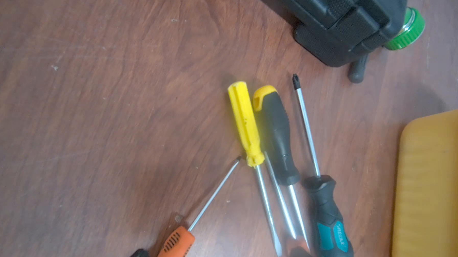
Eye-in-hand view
[request] If the photo were cut vertically halfway between the orange-and-black rubber-handled screwdriver @ (179, 242) and the teal-and-black-handled screwdriver @ (333, 249), would the orange-and-black rubber-handled screwdriver @ (179, 242) be on the right or left piece?
[reply] Left.
[request] Splitting the picture with one vertical line so the slim yellow-handled screwdriver @ (237, 89) and the teal-and-black-handled screwdriver @ (333, 249) land on different sides, which side gets the teal-and-black-handled screwdriver @ (333, 249): right or left?
[reply] Right.
[request] With pixel x increasing to the right, is the bright-yellow plastic tub @ (422, 203)'s x-coordinate minus the image centre's x negative or positive?
[reply] Positive.
[request] Could the gripper sweep through the whole right half of the photo and hit the part of the bright-yellow plastic tub @ (422, 203)?
[reply] Yes.
[request] Treating the picture as a map oriented with south at the top, which is further south: the slim yellow-handled screwdriver @ (237, 89) or the teal-and-black-handled screwdriver @ (333, 249)?
[reply] The slim yellow-handled screwdriver.
